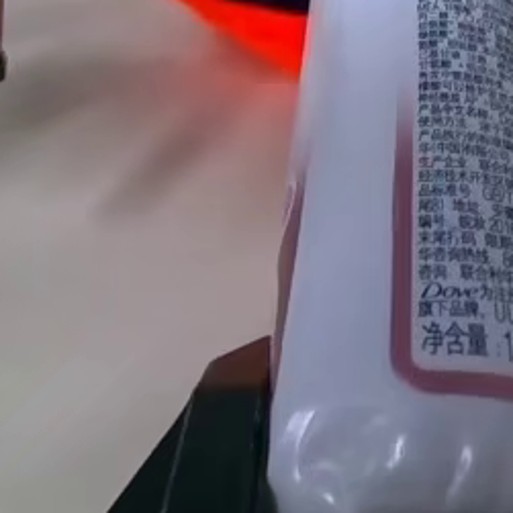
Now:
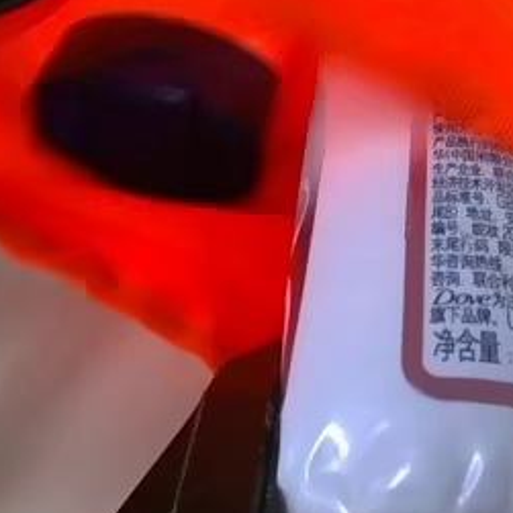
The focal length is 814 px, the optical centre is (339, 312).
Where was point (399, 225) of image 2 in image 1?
moved
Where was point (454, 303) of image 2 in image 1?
moved
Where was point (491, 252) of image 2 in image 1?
moved
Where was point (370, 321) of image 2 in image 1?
moved
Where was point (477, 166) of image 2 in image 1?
moved
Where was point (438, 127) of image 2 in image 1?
moved
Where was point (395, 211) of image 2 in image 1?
moved
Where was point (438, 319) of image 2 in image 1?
moved
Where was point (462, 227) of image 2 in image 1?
moved
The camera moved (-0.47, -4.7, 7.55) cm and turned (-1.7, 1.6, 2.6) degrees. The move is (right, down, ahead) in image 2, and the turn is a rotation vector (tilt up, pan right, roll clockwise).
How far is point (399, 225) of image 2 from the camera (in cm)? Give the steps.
In image 1: it moved, so can't triangulate
Estimated depth ~ 7.4 cm
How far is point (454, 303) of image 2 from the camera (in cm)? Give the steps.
In image 1: it moved, so can't triangulate
Estimated depth ~ 6.8 cm
